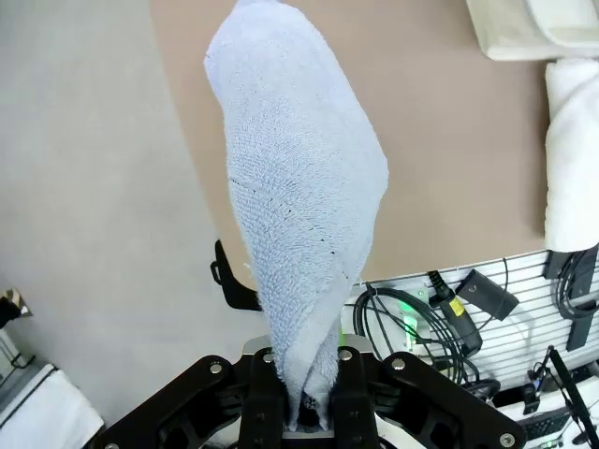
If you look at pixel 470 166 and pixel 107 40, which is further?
pixel 107 40

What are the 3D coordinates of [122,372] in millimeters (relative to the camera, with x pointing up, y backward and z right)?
(-1129, -2235, -1379)

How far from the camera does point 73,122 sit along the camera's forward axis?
1.375 metres

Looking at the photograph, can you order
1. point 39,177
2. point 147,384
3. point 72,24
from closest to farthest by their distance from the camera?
point 72,24
point 39,177
point 147,384

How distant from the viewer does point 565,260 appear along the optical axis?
53.8 centimetres

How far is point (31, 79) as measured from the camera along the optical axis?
4.253 ft

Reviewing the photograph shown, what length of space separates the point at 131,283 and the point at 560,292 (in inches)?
76.51

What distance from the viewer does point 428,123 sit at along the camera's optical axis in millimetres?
366

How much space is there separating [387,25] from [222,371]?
374 mm

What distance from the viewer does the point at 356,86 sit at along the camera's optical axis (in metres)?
0.362

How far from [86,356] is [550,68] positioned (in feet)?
10.164

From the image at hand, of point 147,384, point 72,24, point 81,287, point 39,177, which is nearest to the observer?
point 72,24

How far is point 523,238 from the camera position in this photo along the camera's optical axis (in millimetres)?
405

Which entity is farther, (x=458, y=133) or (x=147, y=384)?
(x=147, y=384)

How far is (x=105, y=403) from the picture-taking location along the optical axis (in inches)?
103.05

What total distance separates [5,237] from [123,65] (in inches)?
69.07

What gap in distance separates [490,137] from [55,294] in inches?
103.80

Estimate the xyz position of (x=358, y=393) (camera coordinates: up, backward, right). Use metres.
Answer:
(-0.050, -0.093, 0.018)

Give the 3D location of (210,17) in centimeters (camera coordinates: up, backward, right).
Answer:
(25.5, -34.3, -10.6)

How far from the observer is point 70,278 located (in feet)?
6.111

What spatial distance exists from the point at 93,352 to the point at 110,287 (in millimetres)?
870

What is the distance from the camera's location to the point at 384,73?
35.0cm
